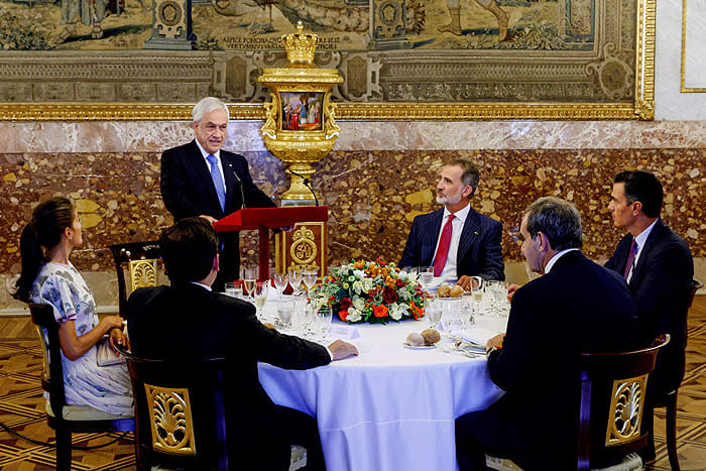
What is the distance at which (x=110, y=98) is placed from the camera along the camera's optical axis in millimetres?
7062

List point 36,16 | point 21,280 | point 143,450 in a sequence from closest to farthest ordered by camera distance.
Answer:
point 143,450
point 21,280
point 36,16

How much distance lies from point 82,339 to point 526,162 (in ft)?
17.1

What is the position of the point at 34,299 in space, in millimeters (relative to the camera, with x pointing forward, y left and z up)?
(3275, 1329, -265)

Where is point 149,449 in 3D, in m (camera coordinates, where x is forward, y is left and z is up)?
(2.68, 0.69, -0.73)

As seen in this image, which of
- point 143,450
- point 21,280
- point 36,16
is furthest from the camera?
point 36,16

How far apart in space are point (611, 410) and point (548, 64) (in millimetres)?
5421

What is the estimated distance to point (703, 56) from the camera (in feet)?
24.8

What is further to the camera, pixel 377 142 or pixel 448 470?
pixel 377 142

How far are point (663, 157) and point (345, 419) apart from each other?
593 centimetres

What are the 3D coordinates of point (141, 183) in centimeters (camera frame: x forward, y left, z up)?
(719, 194, 48)

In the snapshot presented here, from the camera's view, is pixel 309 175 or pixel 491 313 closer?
pixel 491 313

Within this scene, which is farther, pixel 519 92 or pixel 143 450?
pixel 519 92

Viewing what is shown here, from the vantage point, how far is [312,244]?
6898 mm

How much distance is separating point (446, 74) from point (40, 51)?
12.0 feet

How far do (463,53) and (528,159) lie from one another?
1.19 metres

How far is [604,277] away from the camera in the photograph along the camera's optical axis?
106 inches

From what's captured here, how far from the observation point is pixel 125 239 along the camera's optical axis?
7258mm

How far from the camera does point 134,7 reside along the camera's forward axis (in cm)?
699

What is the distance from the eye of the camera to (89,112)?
702cm

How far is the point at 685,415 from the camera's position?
4.54 m

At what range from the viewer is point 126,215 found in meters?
7.22

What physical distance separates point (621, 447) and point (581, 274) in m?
0.60
